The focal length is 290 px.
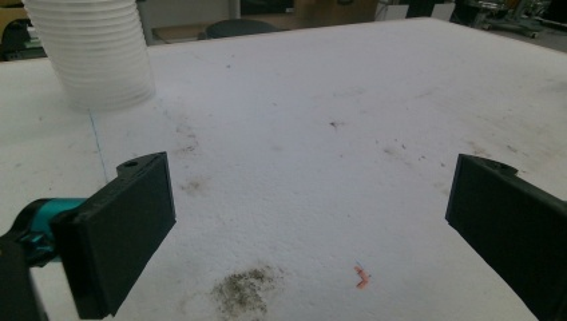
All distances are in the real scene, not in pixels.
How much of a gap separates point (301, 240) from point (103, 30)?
0.198 m

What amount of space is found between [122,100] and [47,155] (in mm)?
70

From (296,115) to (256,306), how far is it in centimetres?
16.6

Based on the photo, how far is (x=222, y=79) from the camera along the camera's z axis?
303mm

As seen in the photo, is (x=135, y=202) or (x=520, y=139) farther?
(x=520, y=139)

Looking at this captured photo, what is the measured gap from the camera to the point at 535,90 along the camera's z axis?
1.118 feet

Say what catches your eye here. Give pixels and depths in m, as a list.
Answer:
- small orange fleck (361, 277): 0.139 m

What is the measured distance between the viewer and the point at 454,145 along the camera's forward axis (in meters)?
0.235

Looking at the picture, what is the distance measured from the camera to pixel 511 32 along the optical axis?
3394 mm

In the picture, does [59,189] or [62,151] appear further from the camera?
[62,151]

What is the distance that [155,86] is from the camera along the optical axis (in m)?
0.282

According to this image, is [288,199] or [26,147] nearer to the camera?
[288,199]

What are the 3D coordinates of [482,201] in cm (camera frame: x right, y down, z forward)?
(5.8, 1.2, 8.4)

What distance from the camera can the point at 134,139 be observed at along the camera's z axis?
0.212 m

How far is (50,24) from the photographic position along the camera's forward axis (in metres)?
0.192

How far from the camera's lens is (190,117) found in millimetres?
241

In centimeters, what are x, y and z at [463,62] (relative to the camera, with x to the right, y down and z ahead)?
(25.2, -13.8, 40.3)

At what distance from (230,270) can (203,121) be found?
5.41 inches
